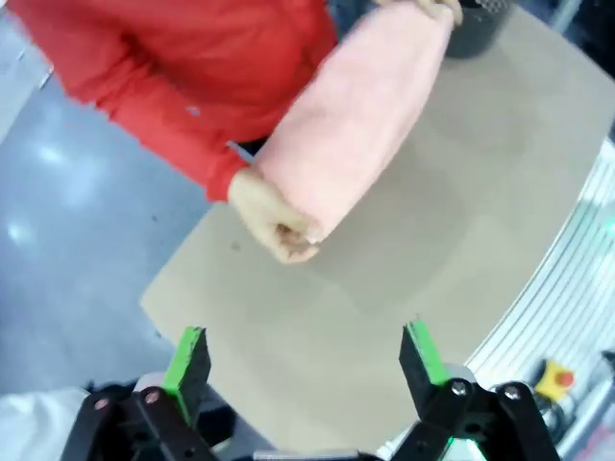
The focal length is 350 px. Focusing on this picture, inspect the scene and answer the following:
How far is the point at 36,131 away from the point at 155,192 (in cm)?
153.8

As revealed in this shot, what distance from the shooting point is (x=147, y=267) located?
172.4 centimetres

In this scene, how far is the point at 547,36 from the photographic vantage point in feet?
2.091

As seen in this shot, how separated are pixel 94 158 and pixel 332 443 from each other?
213.4cm

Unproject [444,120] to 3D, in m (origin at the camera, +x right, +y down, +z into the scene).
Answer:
(0.288, -0.242, 0.664)

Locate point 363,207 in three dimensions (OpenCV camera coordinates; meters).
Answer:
(0.111, -0.055, 0.673)

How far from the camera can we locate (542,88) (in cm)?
62.8

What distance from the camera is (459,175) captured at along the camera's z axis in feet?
2.114

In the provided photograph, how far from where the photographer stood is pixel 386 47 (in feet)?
1.505

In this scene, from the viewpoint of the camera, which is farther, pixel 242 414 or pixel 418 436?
pixel 242 414

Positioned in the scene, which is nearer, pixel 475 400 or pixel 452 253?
pixel 475 400

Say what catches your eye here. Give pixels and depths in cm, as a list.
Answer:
- towel [356, 106]: 47.1 cm

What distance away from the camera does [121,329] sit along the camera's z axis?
1707mm

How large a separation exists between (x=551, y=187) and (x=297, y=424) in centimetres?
71.8

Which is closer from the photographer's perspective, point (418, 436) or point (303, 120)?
point (418, 436)

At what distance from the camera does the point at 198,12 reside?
1.345 feet

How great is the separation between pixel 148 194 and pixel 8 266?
4.954 ft

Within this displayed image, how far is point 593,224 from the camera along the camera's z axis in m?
0.692
